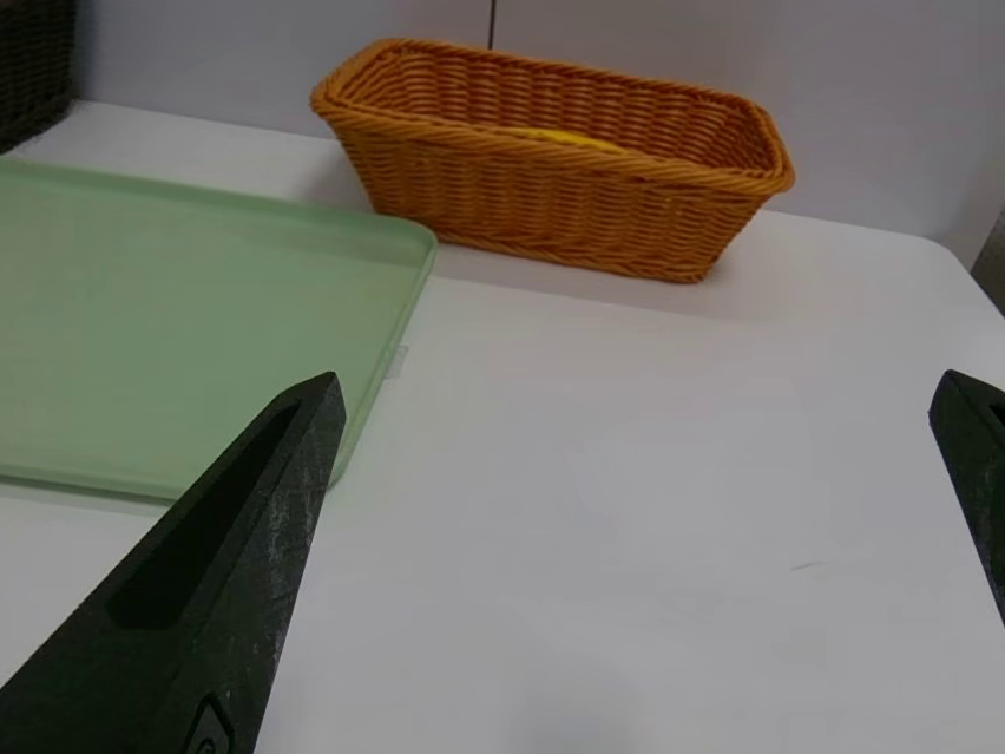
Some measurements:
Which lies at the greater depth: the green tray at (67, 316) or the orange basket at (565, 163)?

orange basket

